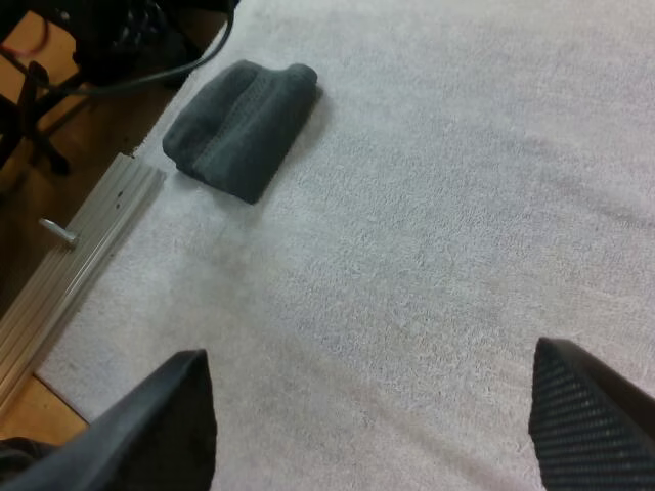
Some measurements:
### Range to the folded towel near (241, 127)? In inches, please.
I'd estimate 24.6in.

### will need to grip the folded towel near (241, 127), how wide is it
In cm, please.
My estimate is 11.4cm.

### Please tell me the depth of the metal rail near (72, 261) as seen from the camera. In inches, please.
Looks like 27.1in.

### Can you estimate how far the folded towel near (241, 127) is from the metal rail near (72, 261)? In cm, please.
24.5cm or so.

